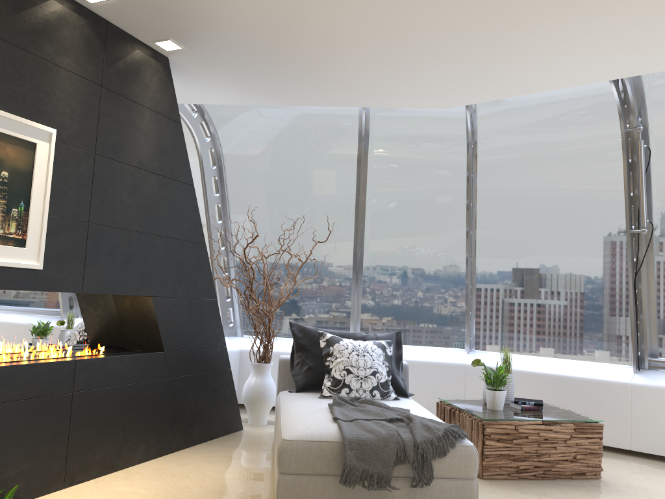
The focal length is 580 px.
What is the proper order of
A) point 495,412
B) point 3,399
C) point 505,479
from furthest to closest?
point 495,412, point 505,479, point 3,399

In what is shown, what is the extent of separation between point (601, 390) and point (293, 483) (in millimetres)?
3300

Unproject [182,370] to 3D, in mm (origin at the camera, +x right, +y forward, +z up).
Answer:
(-1145, 4405, -926)

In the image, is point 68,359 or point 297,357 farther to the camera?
point 297,357

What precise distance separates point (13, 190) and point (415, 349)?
4.37m

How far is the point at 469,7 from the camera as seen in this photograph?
3281 mm

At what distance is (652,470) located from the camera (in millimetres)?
4558

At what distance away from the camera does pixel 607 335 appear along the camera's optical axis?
5593mm

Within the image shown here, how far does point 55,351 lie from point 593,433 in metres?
3.77

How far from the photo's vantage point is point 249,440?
15.8ft

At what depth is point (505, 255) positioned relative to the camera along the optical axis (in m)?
6.06

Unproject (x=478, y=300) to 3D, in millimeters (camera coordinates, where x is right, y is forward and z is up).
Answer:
(1610, 6330, -560)

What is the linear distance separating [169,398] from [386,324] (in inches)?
115

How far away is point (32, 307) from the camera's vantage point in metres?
3.63

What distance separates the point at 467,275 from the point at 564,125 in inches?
68.8

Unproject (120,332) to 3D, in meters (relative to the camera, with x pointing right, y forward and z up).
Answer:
(-1.59, 4.32, -0.62)

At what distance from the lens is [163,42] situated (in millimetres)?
3962

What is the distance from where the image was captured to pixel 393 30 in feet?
11.8

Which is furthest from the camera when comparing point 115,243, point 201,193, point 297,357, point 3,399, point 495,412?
point 201,193

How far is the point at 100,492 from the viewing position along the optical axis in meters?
3.40

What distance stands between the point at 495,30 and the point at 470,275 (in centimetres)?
308

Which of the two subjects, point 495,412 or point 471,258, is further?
point 471,258

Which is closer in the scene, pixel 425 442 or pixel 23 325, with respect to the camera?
pixel 425 442
